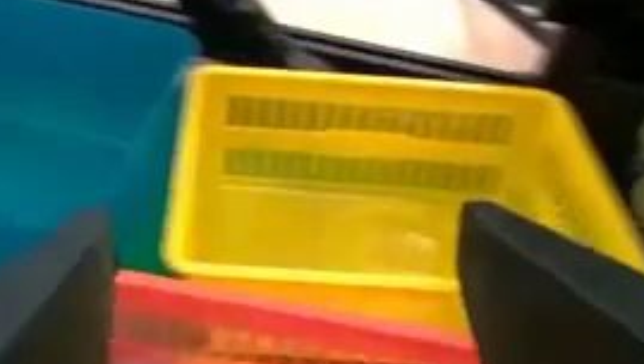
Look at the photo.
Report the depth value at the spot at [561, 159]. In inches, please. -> The camera is 12.5in from the spot at [561, 159].
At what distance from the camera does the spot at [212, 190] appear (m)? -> Depth: 0.331m.
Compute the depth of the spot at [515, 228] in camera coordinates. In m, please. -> It's 0.099m away.
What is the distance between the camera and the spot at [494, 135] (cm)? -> I'd say 34.1cm.
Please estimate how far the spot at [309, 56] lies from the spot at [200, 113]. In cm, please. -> About 9.0cm apart.
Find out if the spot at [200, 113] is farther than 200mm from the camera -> Yes
